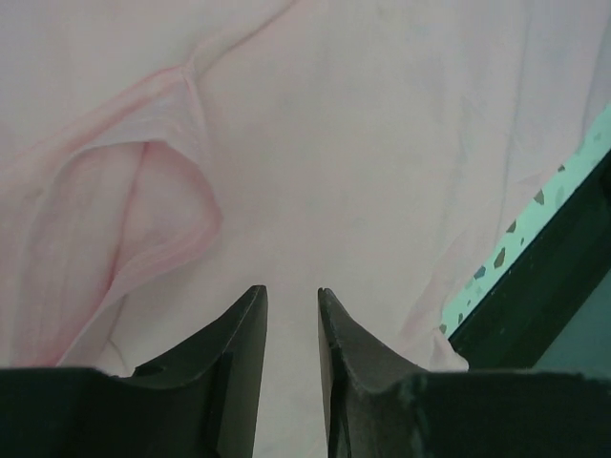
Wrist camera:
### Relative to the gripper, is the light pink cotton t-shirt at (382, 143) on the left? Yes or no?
No.

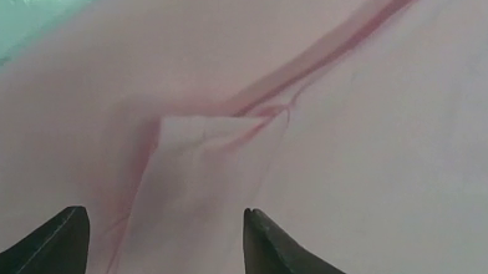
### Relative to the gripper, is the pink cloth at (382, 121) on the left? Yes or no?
No.

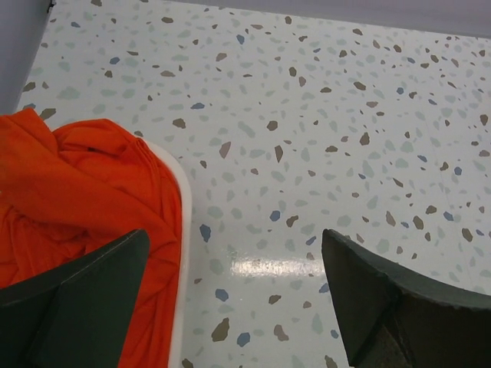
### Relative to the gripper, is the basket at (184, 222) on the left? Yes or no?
Yes.

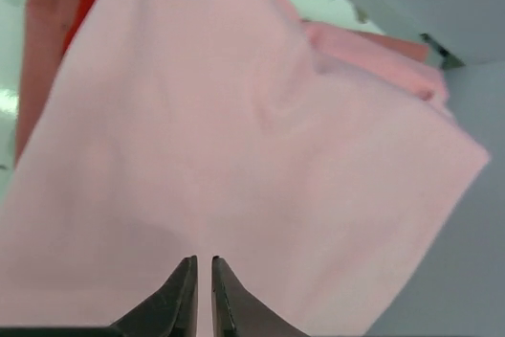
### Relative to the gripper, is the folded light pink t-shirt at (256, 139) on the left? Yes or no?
No.

